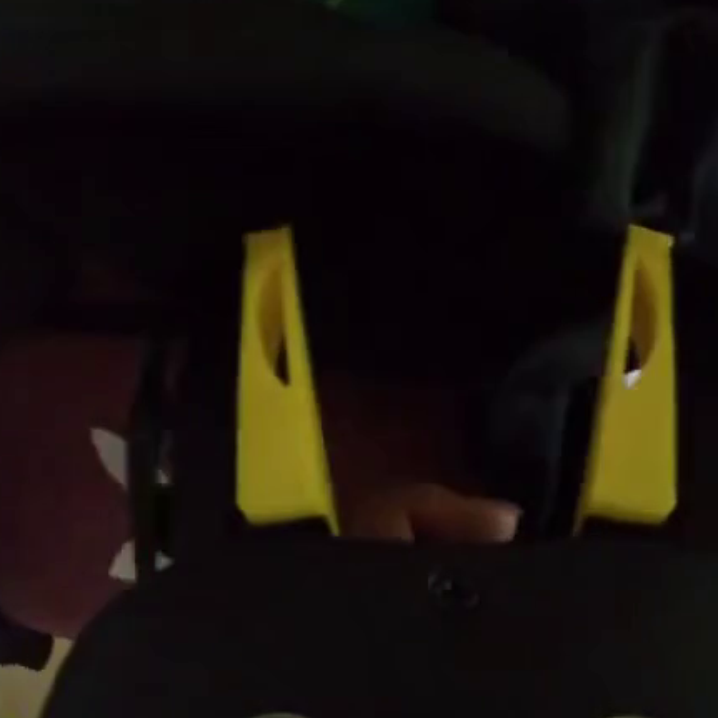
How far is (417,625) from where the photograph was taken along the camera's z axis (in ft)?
0.172

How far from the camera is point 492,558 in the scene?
0.185 ft

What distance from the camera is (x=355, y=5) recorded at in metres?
0.186

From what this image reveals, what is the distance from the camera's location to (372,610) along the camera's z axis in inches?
2.15

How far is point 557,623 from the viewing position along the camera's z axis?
0.049 m
